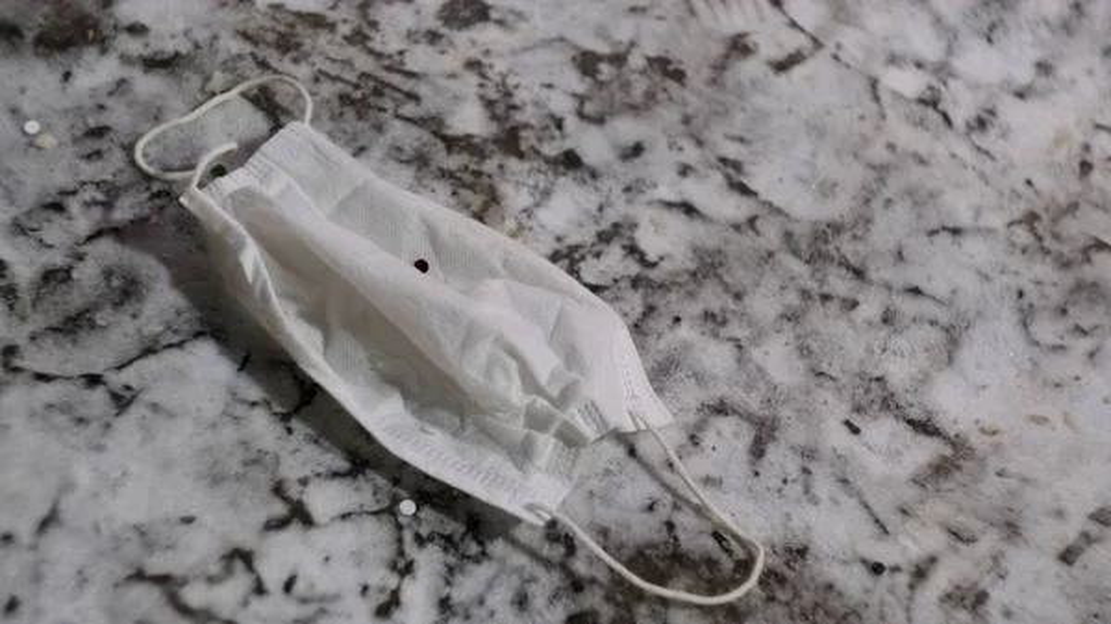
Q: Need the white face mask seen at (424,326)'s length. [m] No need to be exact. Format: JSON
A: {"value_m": 0.24}
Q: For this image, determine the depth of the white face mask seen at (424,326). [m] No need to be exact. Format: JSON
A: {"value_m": 0.49}
